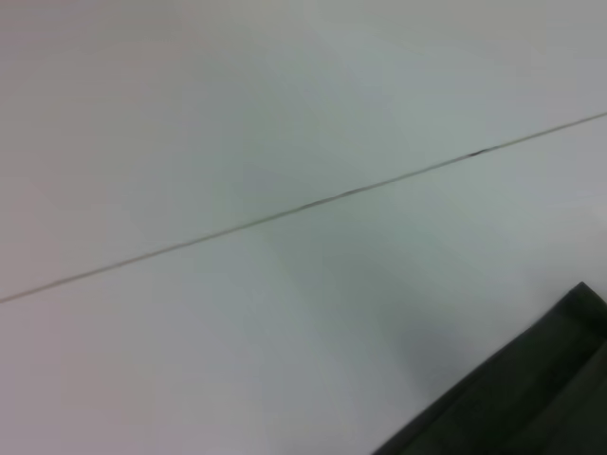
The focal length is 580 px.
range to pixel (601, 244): 35 centimeters
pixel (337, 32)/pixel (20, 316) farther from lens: pixel (337, 32)
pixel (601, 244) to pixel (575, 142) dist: 11 centimeters
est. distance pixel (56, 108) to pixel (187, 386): 23 centimeters
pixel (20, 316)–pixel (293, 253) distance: 14 centimeters
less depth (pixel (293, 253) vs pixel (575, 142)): pixel (293, 253)
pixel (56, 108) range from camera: 38 centimeters
